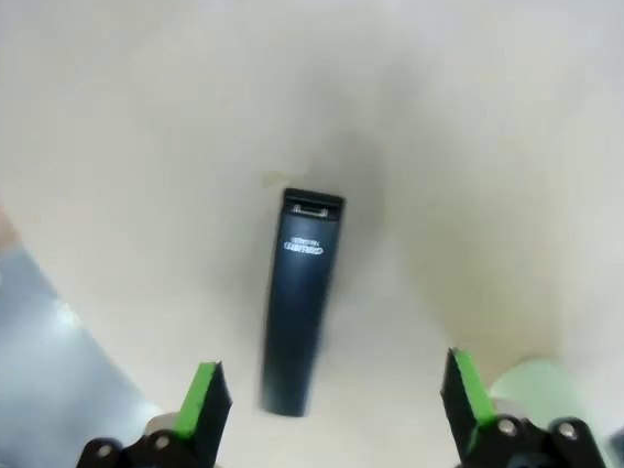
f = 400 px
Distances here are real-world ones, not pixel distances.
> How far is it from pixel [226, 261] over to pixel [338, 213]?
About 8.4 centimetres.
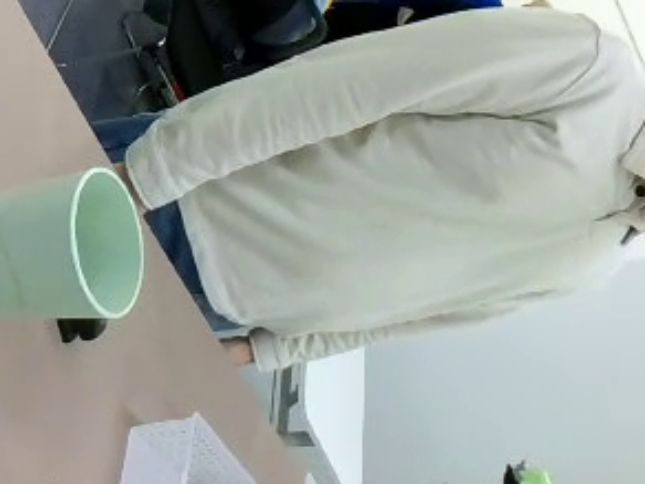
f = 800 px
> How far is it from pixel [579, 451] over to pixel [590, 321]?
About 82.0 centimetres.
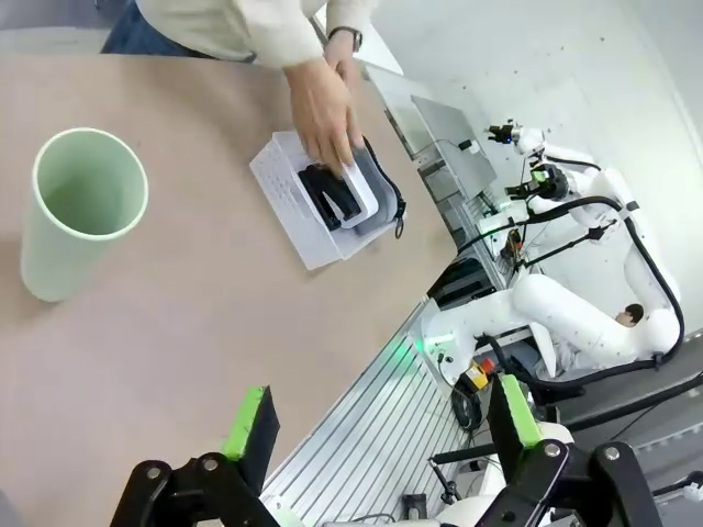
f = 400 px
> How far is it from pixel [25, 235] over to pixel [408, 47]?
About 355.5 centimetres.
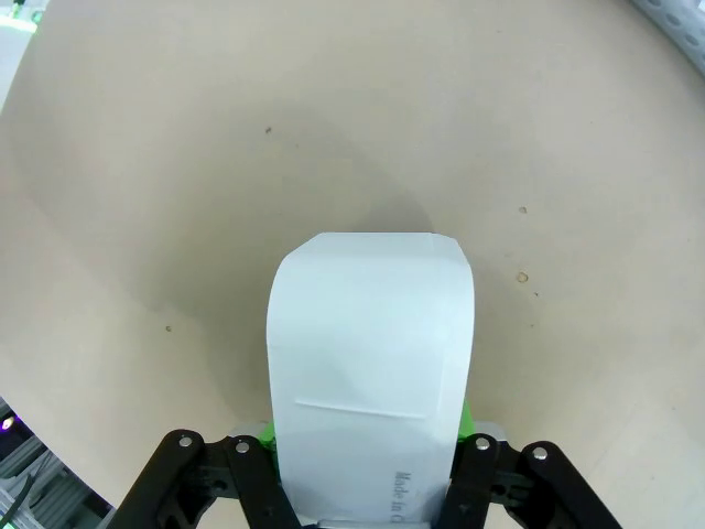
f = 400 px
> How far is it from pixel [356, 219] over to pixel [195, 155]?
About 7.7 centimetres.
